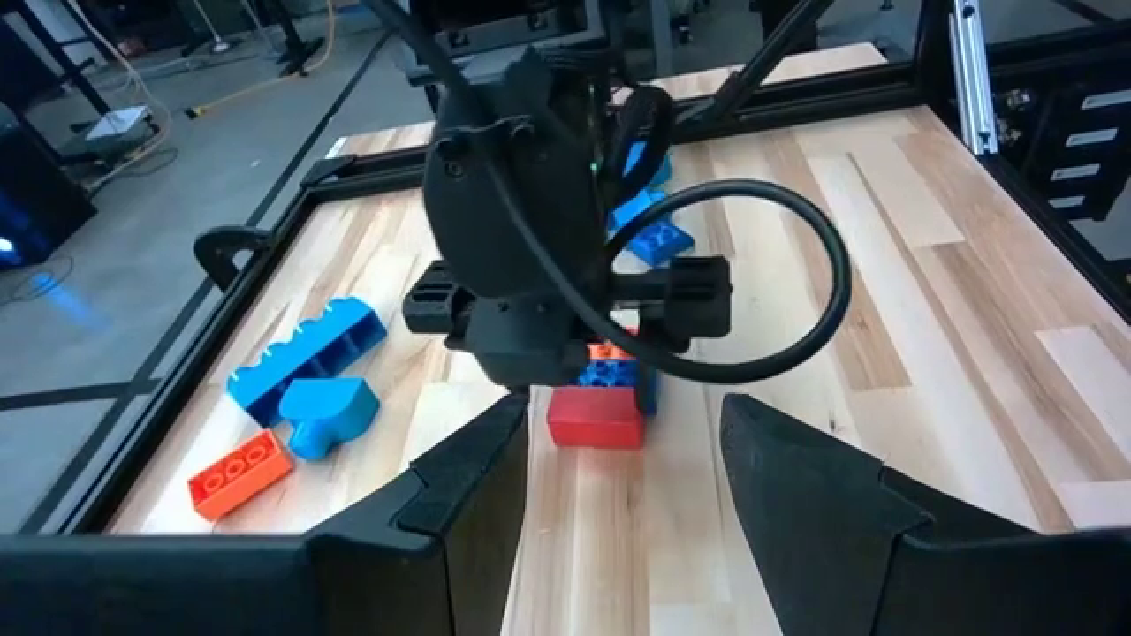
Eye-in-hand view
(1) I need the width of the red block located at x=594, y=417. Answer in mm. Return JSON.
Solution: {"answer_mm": 38}
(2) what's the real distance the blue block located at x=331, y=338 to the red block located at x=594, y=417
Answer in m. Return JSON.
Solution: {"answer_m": 0.248}
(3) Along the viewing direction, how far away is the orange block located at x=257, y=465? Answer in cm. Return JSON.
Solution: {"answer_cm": 41.1}
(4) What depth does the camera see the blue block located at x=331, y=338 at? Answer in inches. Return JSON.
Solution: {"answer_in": 18.9}
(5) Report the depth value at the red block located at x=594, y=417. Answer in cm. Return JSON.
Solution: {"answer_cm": 36.8}
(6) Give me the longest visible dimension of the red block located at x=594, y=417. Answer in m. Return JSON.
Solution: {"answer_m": 0.061}
